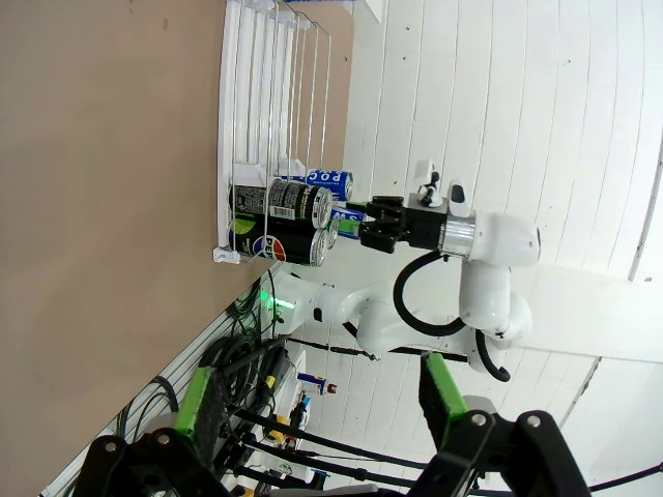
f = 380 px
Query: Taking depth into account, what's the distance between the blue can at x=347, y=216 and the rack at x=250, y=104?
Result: 25.0 cm
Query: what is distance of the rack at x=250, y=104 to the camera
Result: 51.5 cm
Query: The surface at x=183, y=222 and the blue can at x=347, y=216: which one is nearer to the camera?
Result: The surface at x=183, y=222
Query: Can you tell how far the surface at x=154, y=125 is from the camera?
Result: 34.6 cm
